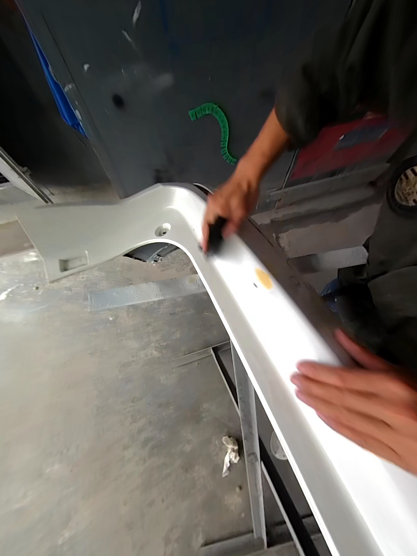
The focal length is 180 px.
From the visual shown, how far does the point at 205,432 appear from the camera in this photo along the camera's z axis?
1.040m

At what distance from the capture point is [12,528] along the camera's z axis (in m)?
0.841

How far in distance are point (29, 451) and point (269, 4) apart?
2.449 metres

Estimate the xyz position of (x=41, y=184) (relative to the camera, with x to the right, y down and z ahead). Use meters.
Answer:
(-1.590, -0.893, 1.675)

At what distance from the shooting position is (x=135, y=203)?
48.0cm

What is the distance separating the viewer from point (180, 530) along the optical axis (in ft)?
2.796

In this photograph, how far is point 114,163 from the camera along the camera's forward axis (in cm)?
109.6

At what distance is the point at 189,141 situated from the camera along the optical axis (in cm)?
114.0

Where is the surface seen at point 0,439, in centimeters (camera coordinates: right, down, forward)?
(-124.3, 96.4, 105.0)

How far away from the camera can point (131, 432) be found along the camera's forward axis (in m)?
1.029

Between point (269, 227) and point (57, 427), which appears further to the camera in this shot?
point (269, 227)

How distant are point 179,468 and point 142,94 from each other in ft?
6.330

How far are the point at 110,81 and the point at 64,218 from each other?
76.0cm

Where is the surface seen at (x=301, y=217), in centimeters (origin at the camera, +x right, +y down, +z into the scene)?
(91.4, -59.8, 173.5)

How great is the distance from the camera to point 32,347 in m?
1.283

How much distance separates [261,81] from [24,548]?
257.8 centimetres

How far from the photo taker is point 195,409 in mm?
1093

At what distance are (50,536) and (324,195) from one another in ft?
9.525

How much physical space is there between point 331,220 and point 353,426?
198.2 cm

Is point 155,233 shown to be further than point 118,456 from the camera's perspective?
No

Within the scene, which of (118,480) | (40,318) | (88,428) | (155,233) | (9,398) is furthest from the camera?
(40,318)

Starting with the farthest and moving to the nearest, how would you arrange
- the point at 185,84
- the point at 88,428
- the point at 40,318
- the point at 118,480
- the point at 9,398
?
the point at 40,318 > the point at 9,398 > the point at 88,428 > the point at 118,480 > the point at 185,84

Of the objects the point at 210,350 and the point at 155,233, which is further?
the point at 210,350
